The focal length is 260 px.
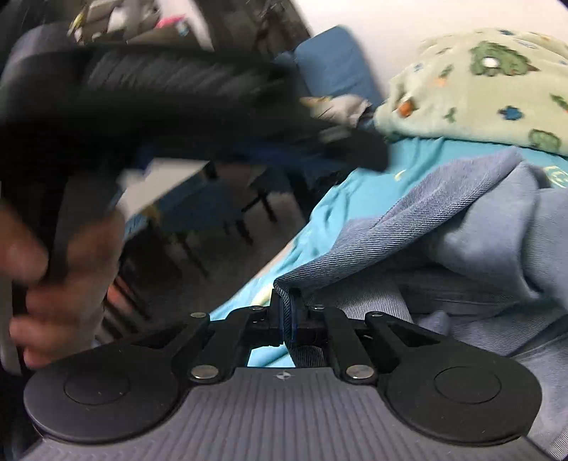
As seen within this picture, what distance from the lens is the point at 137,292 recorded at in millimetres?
1524

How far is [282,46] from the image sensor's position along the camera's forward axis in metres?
1.39

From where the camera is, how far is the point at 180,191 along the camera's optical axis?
131.4 centimetres

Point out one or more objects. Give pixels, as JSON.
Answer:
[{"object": "jeans", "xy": [444, 227]}]

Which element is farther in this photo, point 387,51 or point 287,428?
point 387,51

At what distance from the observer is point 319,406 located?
0.149ft

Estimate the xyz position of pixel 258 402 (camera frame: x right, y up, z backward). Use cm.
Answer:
(-0.5, -3.6, -4.7)

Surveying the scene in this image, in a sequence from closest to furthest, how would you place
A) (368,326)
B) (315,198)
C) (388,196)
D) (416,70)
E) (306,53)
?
(368,326)
(388,196)
(416,70)
(315,198)
(306,53)

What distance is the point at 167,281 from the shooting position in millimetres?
1562

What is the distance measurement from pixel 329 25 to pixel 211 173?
40.04 inches

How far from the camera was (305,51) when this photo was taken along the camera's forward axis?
112.8 centimetres

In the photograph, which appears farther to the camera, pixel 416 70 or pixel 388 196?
pixel 416 70

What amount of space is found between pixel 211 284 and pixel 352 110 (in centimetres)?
104.2

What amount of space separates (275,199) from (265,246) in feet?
1.84

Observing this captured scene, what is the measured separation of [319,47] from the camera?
3.519 feet

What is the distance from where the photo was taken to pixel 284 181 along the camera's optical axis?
4.020ft

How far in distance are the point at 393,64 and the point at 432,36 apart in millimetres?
256

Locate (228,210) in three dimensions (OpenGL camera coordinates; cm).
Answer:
(-29.9, 10.7, -136.4)
